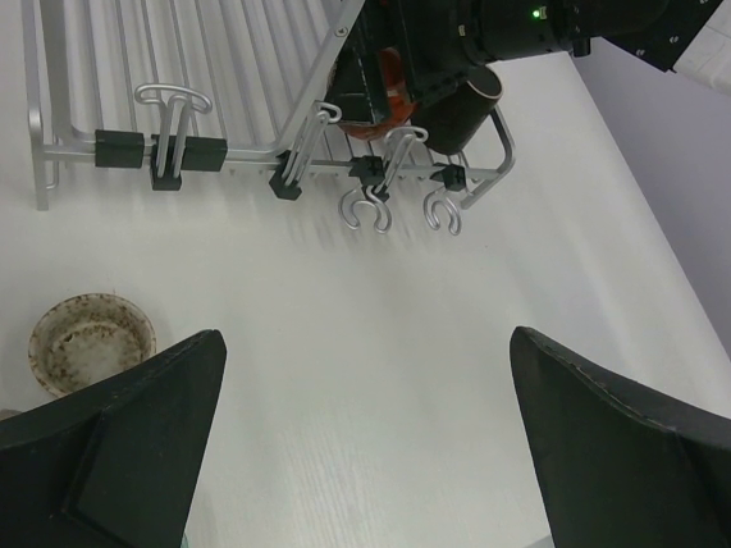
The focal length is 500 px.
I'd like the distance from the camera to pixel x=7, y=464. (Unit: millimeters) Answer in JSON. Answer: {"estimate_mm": 61}
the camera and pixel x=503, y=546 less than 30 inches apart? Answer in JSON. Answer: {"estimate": true}
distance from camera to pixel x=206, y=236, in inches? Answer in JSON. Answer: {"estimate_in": 16.6}
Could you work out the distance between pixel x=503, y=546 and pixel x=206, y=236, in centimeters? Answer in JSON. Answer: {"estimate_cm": 36.4}
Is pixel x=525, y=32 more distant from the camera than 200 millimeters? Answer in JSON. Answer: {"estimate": true}
